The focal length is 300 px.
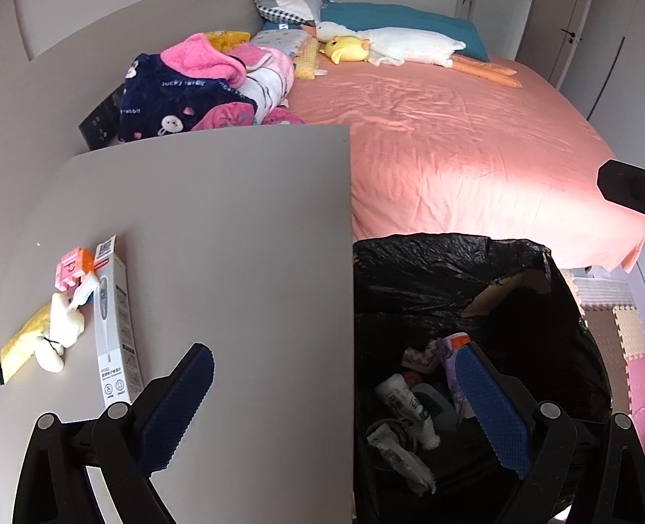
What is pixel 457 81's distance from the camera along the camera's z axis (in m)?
1.106

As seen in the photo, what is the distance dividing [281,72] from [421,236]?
0.698 meters

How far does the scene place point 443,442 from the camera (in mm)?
384

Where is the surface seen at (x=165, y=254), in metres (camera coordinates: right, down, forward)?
(-0.150, -0.008, 0.257)

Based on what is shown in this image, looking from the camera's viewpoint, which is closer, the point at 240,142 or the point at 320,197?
the point at 320,197

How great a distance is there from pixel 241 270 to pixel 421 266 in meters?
0.244

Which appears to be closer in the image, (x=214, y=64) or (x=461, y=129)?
(x=214, y=64)

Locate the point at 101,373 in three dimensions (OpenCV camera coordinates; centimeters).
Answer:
(-16.9, 8.2, 16.9)

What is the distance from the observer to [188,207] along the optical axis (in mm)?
290

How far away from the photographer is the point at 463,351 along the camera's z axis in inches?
3.91

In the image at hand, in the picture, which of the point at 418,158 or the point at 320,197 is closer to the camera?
the point at 320,197

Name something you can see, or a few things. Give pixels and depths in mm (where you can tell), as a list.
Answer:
- grey table [219,233]: 269 mm
- long white cardboard box [115,325]: 190 mm
- crumpled white tissue wad [61,332]
- small pink carton [71,269]
- black-lined trash bin [432,272]: 395 mm
- yellow wrapper [25,345]

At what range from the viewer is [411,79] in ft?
3.539

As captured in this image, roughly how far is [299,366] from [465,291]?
353mm

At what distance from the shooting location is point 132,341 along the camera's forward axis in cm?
20.6

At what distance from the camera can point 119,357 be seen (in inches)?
6.97

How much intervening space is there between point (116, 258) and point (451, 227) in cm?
90.4

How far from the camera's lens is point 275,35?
3.906ft
